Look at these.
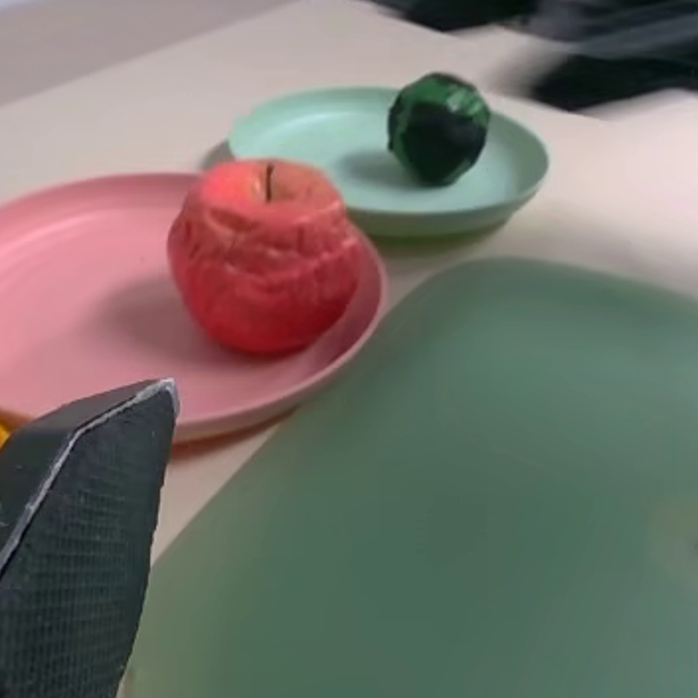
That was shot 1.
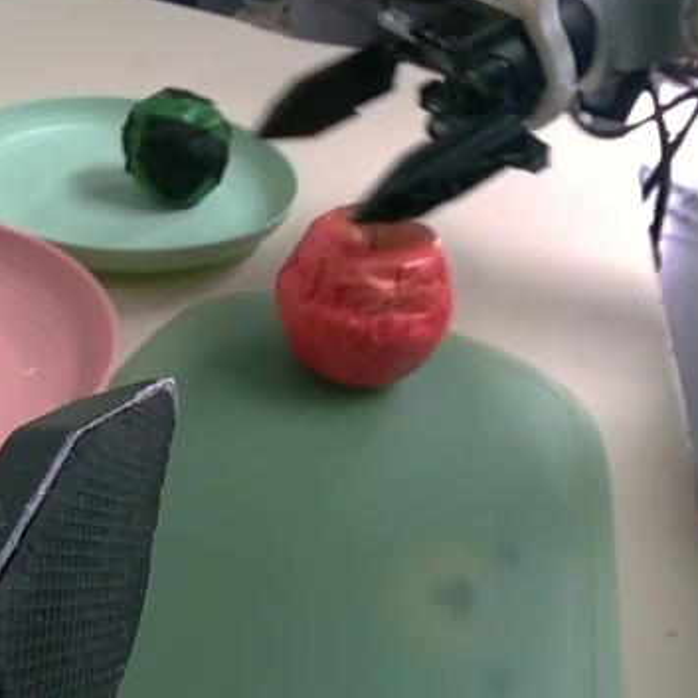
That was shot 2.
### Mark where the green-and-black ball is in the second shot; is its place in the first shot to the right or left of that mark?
right

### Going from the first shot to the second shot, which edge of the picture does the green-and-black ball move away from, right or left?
right

